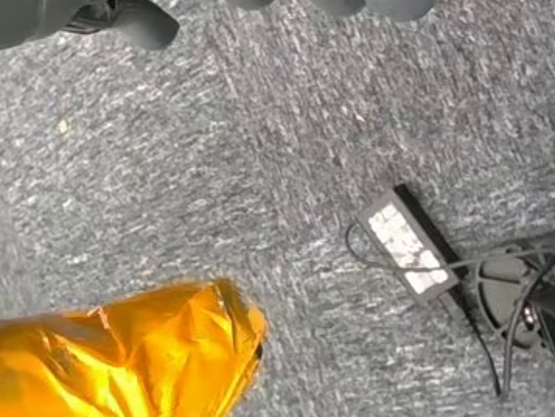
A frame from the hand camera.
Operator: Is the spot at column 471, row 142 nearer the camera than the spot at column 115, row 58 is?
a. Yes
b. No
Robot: a. Yes
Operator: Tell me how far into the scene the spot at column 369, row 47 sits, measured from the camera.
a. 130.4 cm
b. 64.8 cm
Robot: b. 64.8 cm
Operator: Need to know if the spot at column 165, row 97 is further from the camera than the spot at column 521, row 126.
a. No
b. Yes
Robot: b. Yes
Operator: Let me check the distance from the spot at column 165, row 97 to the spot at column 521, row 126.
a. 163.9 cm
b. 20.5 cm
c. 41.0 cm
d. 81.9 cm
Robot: c. 41.0 cm
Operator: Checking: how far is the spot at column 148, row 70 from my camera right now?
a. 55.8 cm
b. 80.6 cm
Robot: b. 80.6 cm
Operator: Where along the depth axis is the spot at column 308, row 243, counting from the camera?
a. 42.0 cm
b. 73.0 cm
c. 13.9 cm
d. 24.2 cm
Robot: b. 73.0 cm
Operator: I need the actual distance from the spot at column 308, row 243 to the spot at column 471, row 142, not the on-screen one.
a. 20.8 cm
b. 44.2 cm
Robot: a. 20.8 cm
